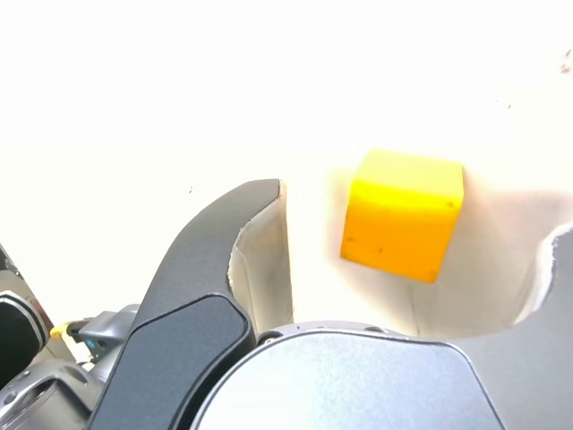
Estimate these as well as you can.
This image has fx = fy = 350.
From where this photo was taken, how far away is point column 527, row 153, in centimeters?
14.2 cm
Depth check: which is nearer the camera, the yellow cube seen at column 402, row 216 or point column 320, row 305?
the yellow cube seen at column 402, row 216
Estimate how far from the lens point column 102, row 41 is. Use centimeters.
19.9 cm
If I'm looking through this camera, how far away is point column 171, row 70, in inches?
7.5 in
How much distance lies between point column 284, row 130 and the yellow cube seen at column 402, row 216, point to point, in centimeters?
7.8 cm
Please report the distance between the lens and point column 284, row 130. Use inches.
7.1 in
